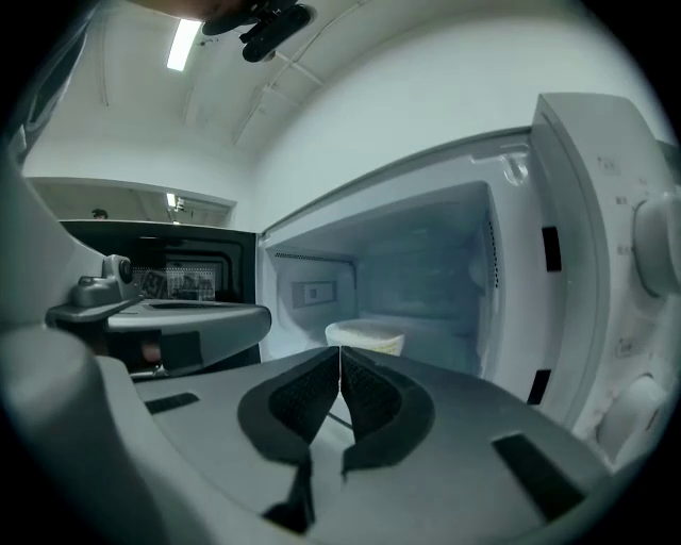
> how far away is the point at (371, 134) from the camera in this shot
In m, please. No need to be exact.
0.75 m
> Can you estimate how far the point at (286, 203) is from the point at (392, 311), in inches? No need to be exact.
50 in
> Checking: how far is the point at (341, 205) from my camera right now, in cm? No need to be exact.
14 cm
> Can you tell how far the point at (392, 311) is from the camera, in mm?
383 mm
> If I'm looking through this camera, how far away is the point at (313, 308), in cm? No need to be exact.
35 cm
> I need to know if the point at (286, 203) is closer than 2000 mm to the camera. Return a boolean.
true
